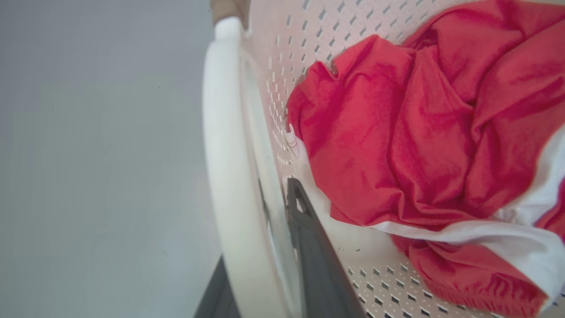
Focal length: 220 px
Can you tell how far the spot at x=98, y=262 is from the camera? Approx. 0.376 meters
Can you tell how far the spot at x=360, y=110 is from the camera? Approx. 0.177 meters
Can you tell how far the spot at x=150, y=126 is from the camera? Approx. 0.402 meters
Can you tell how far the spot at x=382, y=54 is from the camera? Approx. 0.175 meters
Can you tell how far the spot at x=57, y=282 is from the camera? Approx. 0.370 meters
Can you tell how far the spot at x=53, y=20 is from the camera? Approx. 0.406 meters
